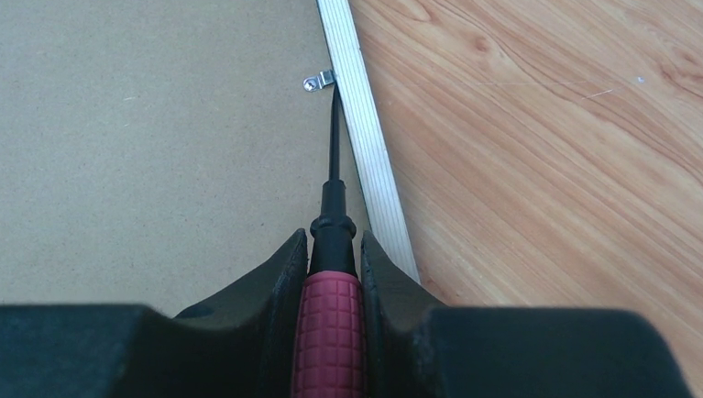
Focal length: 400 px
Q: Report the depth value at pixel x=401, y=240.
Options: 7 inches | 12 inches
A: 7 inches
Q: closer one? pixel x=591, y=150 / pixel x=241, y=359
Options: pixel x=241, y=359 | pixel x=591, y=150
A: pixel x=241, y=359
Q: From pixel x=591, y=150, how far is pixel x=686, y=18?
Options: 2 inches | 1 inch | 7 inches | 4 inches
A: 4 inches
